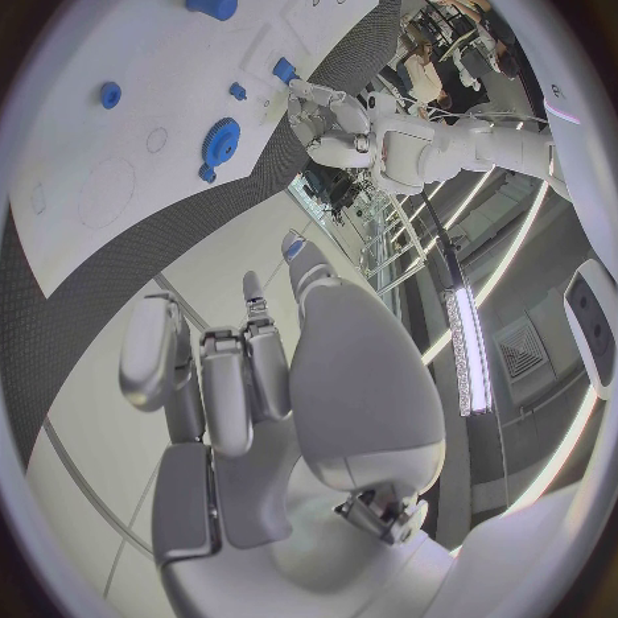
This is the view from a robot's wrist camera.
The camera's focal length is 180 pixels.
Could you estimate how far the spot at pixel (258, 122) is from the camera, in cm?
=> 22.5 cm
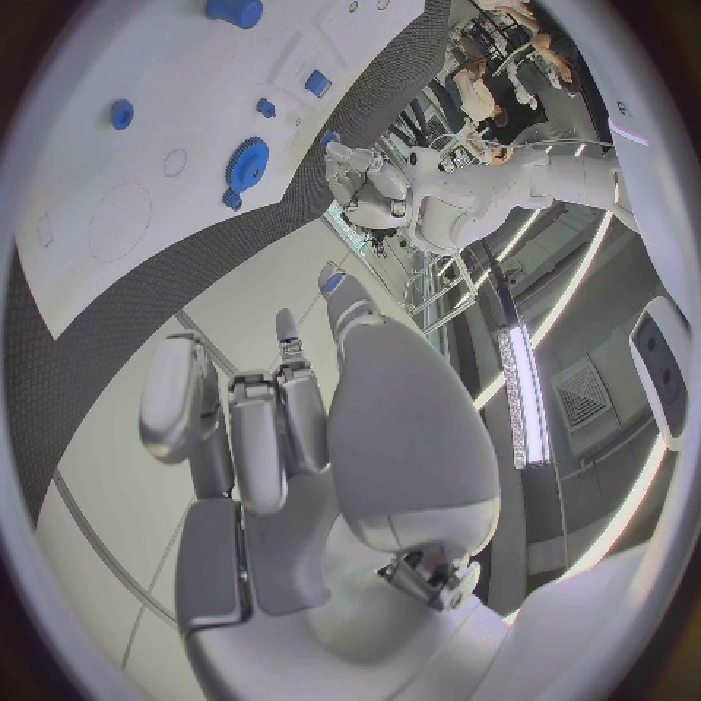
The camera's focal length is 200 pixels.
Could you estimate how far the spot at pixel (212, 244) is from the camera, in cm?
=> 25.8 cm
